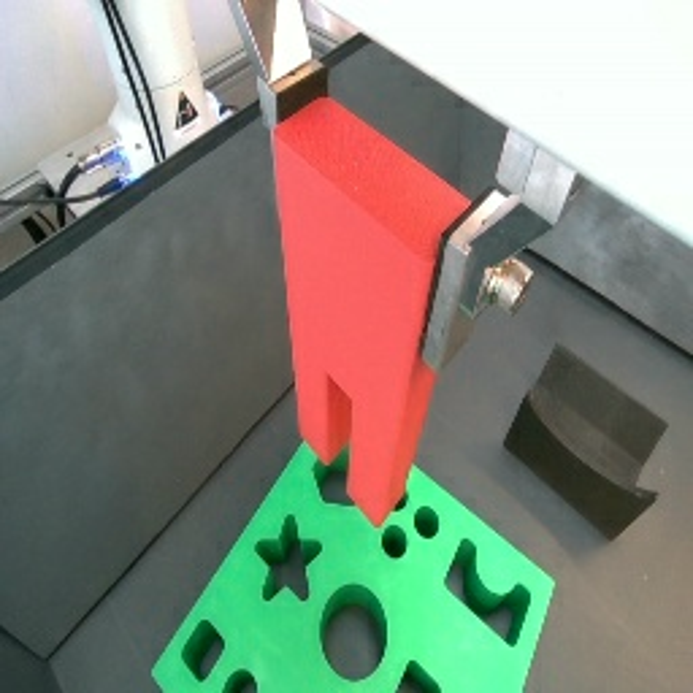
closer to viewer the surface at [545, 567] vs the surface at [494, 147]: The surface at [545, 567].
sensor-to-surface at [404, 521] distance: 37.0 centimeters.
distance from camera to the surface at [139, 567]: 40.4 centimeters.
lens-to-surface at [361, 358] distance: 16.5 centimeters.
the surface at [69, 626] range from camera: 37.2 centimeters.
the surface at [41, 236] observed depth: 68.4 centimeters.
